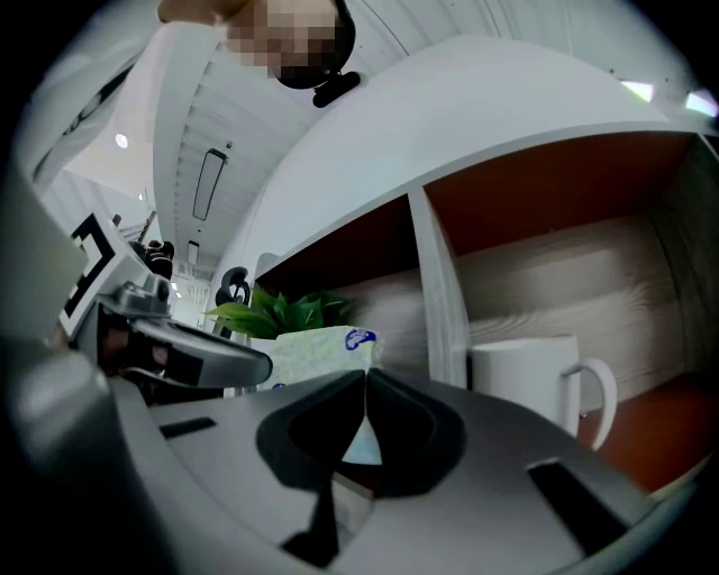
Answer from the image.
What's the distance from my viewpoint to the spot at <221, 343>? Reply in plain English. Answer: Close to 9.3 cm.
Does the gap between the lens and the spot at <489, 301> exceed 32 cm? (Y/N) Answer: N
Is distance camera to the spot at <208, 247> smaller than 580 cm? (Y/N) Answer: Y
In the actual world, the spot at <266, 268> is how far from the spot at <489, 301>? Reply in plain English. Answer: 31.7 cm
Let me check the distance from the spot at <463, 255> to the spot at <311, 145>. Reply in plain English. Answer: About 117.5 cm, straight-line.
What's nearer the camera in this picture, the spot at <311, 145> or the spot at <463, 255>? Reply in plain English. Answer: The spot at <463, 255> is in front.
